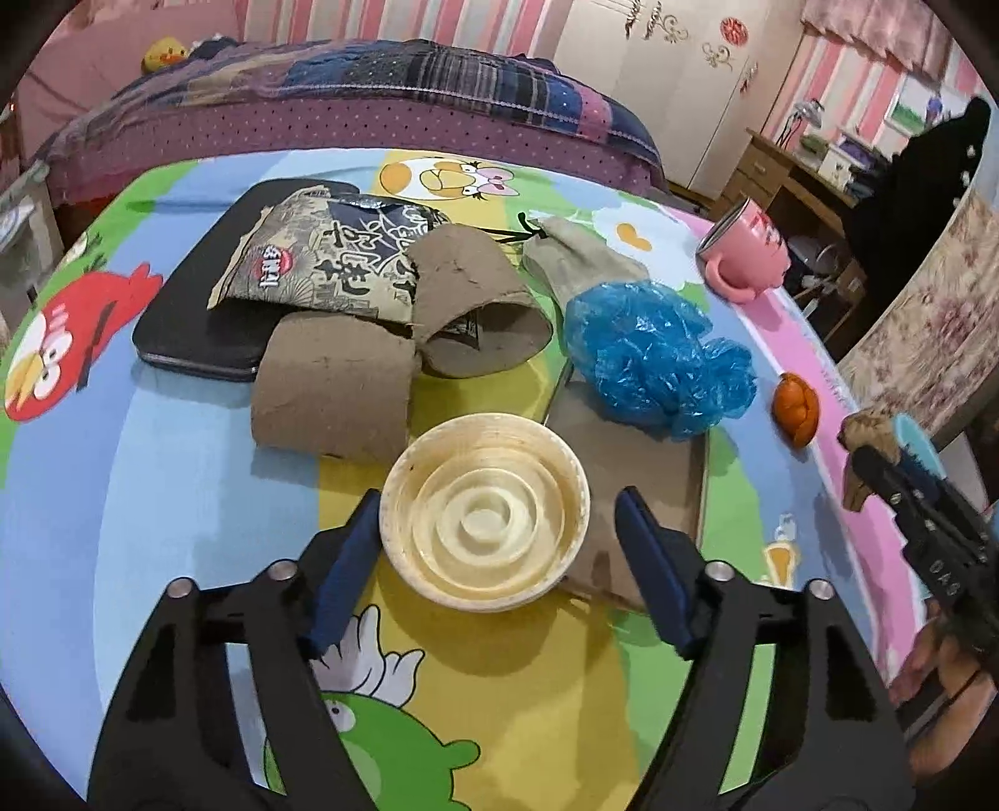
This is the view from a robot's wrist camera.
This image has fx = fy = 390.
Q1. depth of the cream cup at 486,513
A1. about 10.7cm

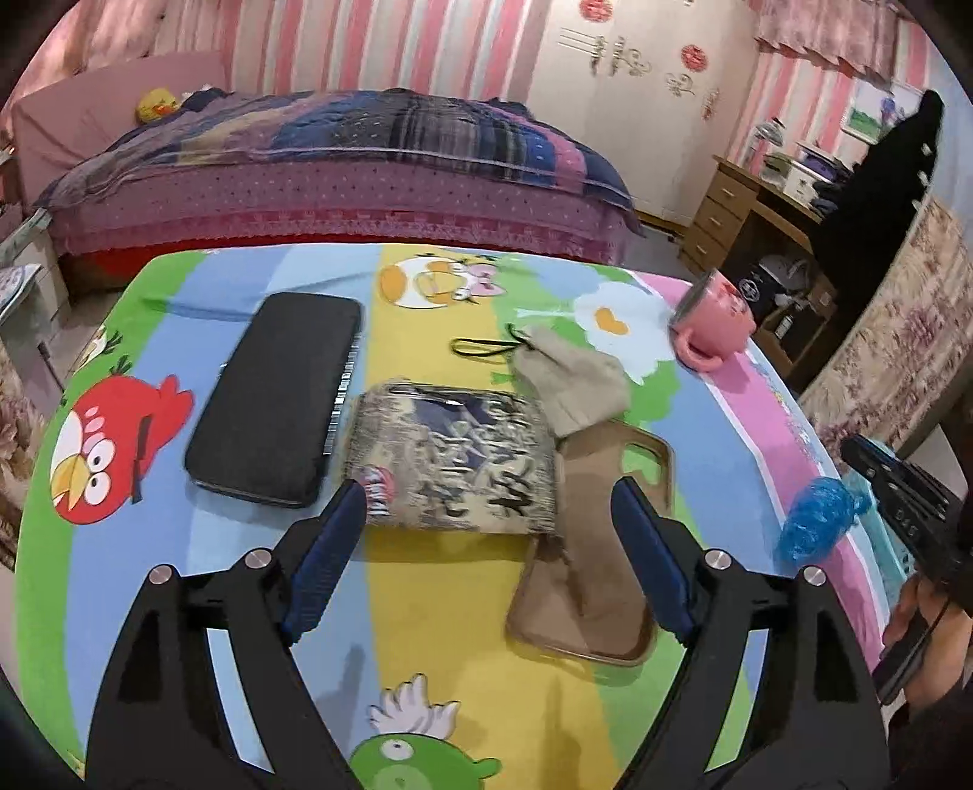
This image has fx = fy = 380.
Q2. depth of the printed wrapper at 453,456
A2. about 17.5cm

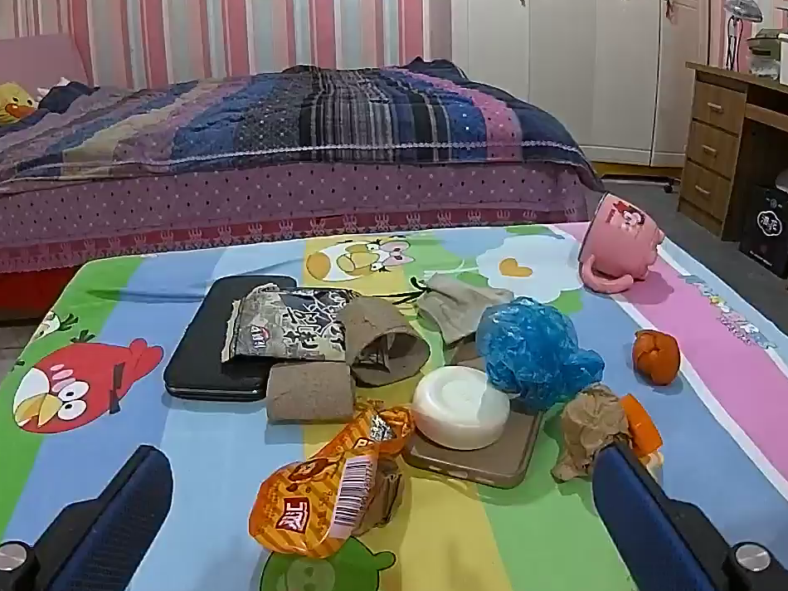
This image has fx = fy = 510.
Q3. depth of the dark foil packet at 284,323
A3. about 36.8cm

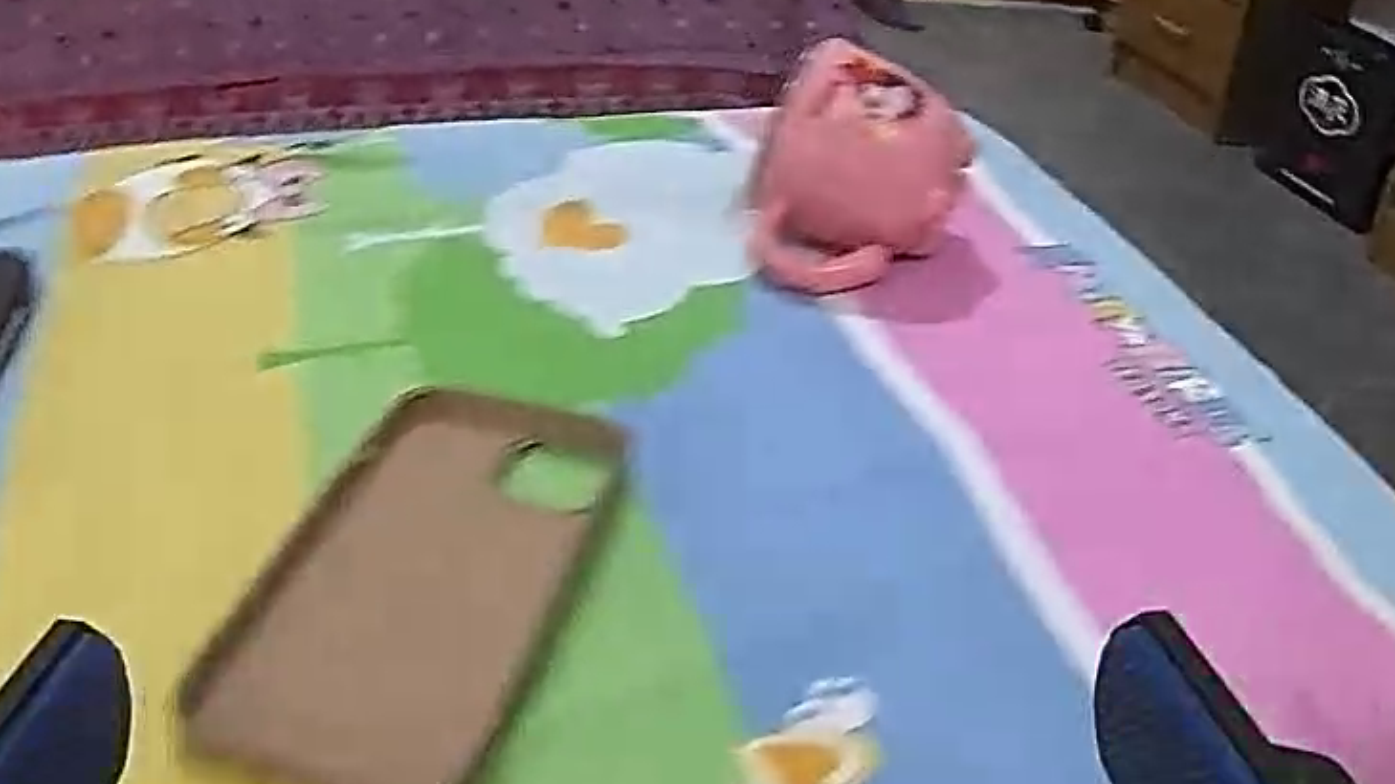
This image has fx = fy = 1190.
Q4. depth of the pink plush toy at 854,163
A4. about 43.2cm

